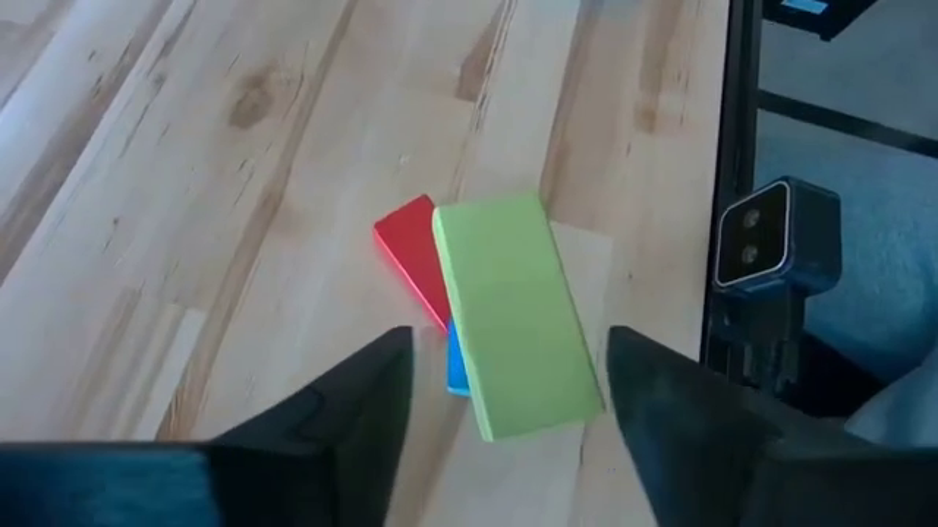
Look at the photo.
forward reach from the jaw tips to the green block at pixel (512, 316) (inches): 0.4
